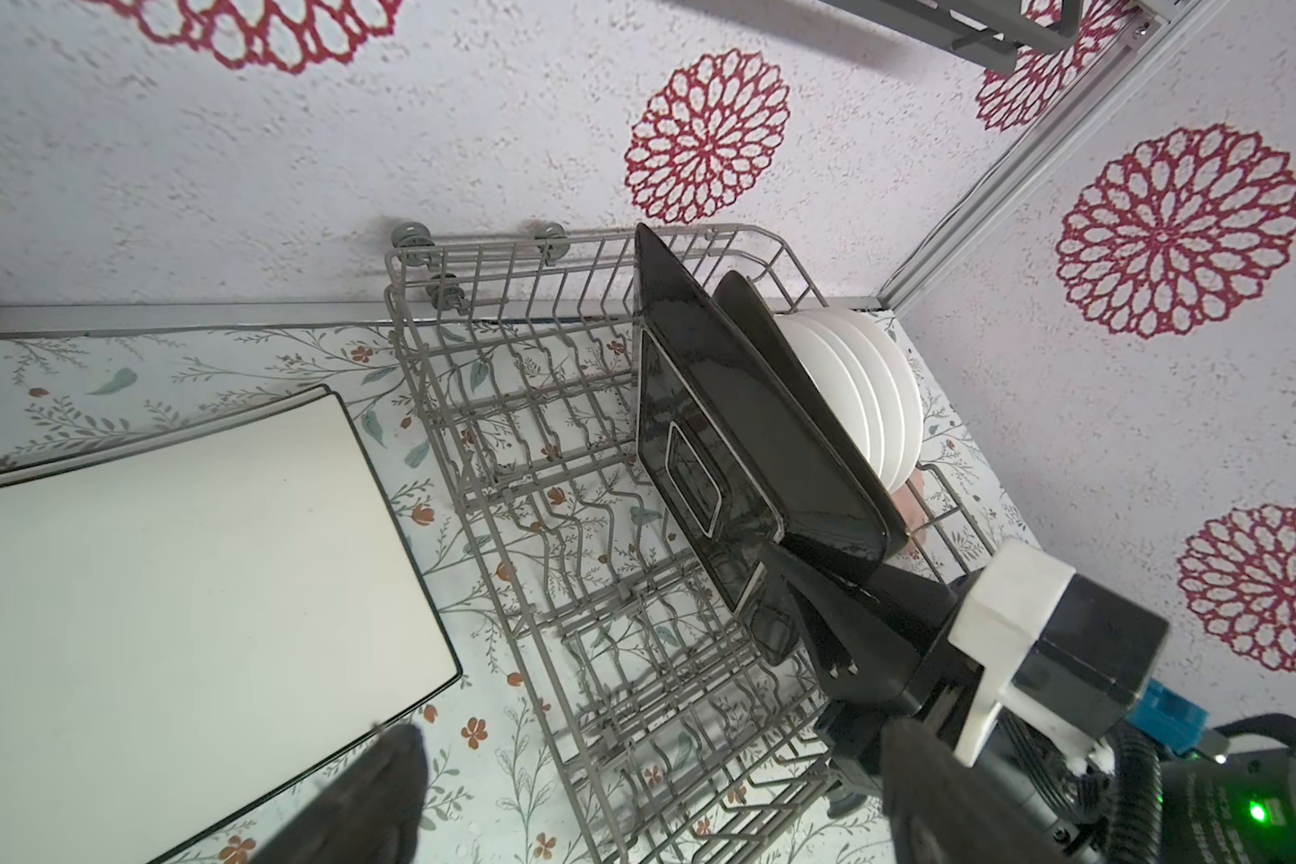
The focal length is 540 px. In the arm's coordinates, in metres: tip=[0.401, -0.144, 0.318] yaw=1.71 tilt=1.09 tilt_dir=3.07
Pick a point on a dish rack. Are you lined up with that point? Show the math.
Dish rack: pixel (677, 728)
Where the gripper would land if lowered straight down: (471, 809)
Offset right in the picture ≈ 0.141 m
Offset up in the picture ≈ 0.048 m
Picture right, in the arm's axes = (cos(yaw), sin(yaw)) = (cos(1.71), sin(1.71)) = (-0.139, 0.990)
Picture up, in the arm's axes = (-sin(yaw), cos(yaw)) = (-0.990, -0.139)
Move = offset right * picture right + offset up * picture up = 0.141 * (-0.139, 0.990) + 0.048 * (-0.990, -0.139) = (-0.067, 0.133) m
Target = tip + move = (0.401, -0.144) + (-0.067, 0.133) = (0.334, -0.011) m
Length of the move = sqrt((-0.067)^2 + 0.133^2) = 0.149 m
Lined up (within 0.02 m)? 0.149 >= 0.02, so no
